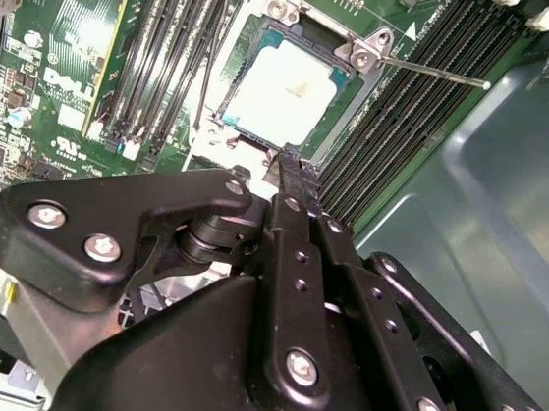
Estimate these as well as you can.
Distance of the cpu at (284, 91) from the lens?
0.193 m
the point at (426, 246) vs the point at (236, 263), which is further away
the point at (426, 246)
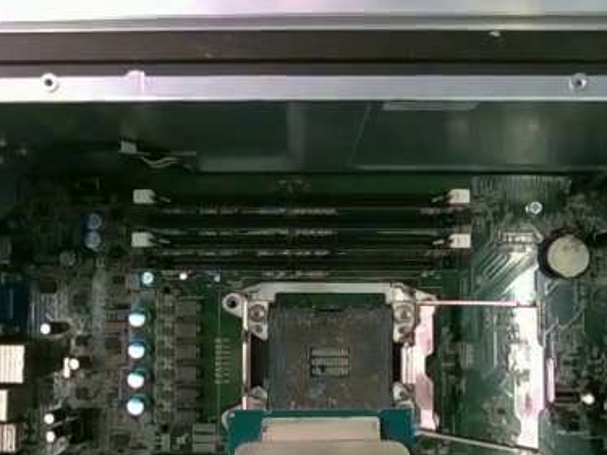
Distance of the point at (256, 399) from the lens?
0.299 m
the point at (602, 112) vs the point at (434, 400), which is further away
the point at (434, 400)
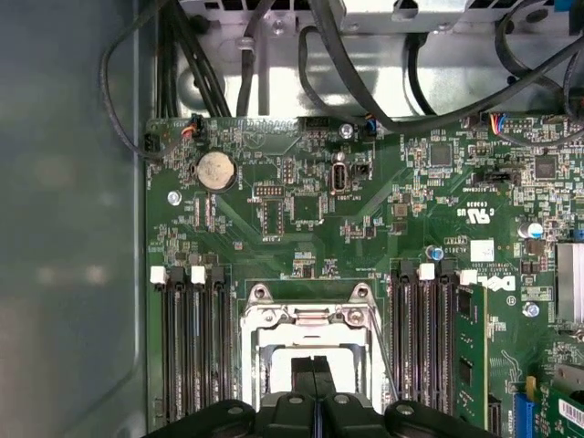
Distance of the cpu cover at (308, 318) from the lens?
0.192 m
